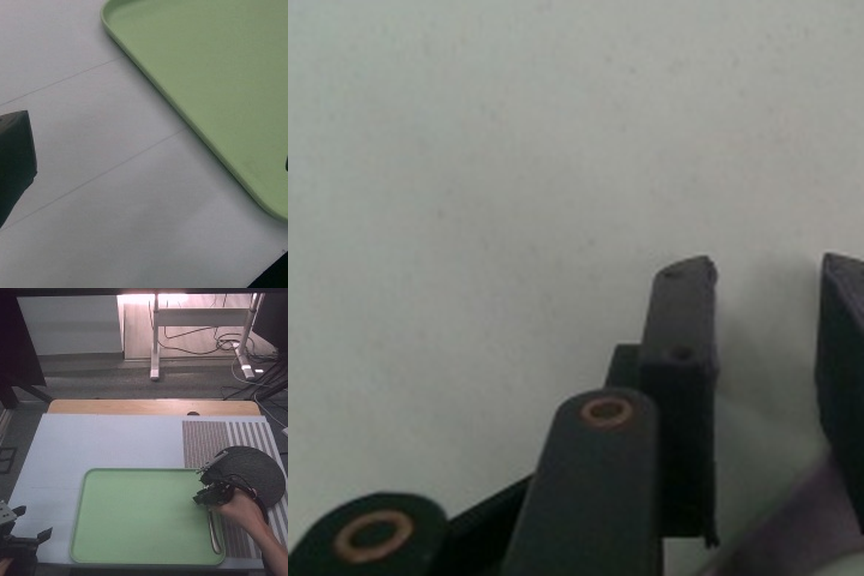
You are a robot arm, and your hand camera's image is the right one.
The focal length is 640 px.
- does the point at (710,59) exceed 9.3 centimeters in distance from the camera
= yes
